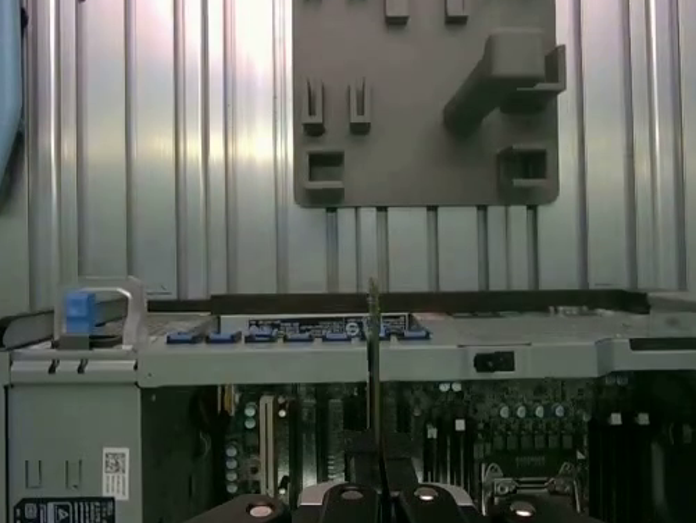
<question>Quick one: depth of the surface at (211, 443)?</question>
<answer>40.6 centimetres</answer>
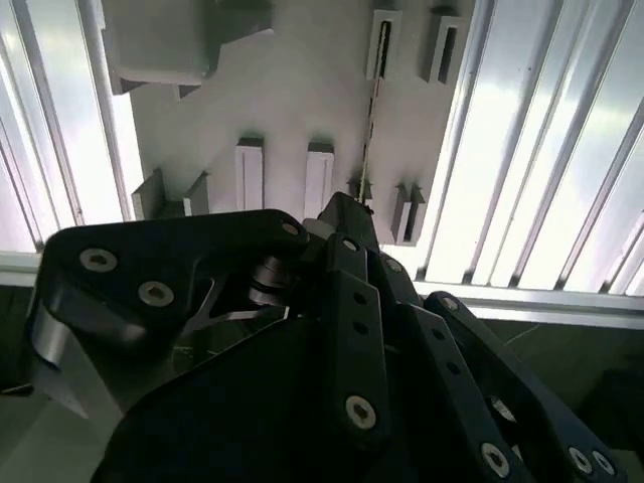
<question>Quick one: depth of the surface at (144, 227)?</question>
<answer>8.8 centimetres</answer>
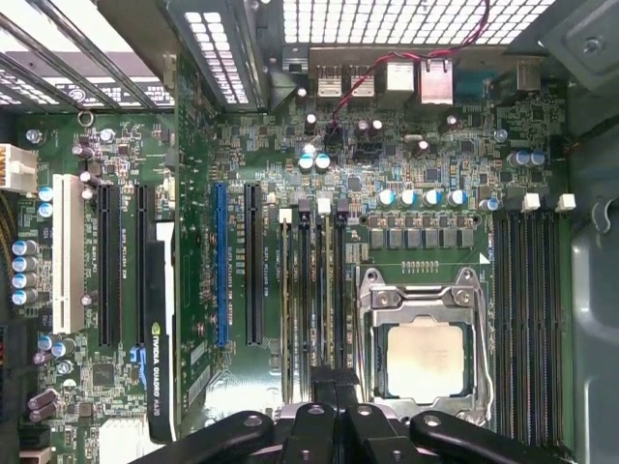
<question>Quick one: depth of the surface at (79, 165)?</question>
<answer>21.5 centimetres</answer>
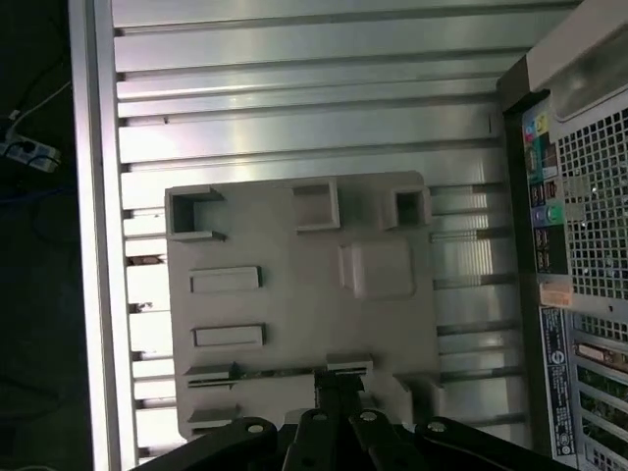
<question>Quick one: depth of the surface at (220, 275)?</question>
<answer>30.9 centimetres</answer>
